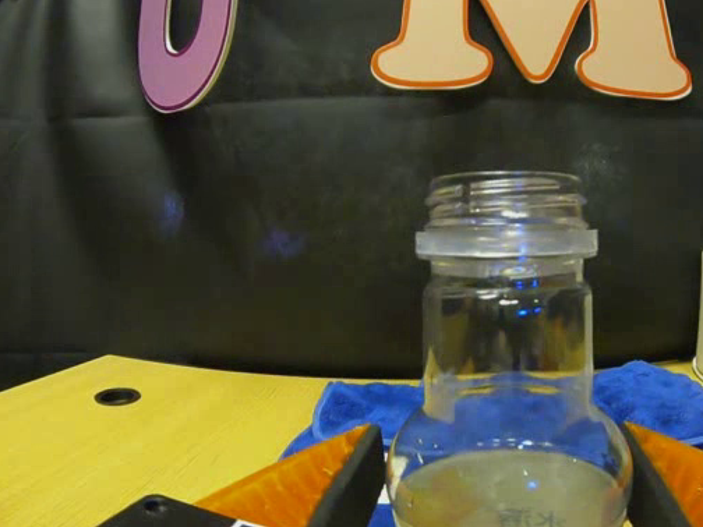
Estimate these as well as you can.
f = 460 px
Q1. how far the spot at (599, 301) from the spot at (334, 253)
A. 17.8 cm B. 46.0 cm C. 11.1 cm D. 28.6 cm
A1. D

Q2. is the spot at (599, 301) behind the spot at (666, 473) depth-wise
A. No B. Yes
A2. B

Q3. Depth of the spot at (336, 9) from the viewer?
A. 187.0 cm B. 41.6 cm C. 88.2 cm D. 19.6 cm
A3. B

Q4. Is it more than 30 cm from the camera to the spot at (145, 62)?
A. No B. Yes
A4. B

Q5. Give me the depth of the spot at (246, 400).
A. 21.2 cm B. 46.3 cm C. 101.2 cm
A5. B

Q6. When you look at this photo, can you tell me which of the two, the spot at (334, 253) or the spot at (684, 494), is positioned farther away from the camera that took it?
A. the spot at (334, 253) B. the spot at (684, 494)
A6. A

Q7. how far between the spot at (336, 9) and the spot at (666, 473)
A. 51.4 cm B. 328.8 cm C. 95.4 cm D. 177.1 cm
A7. A

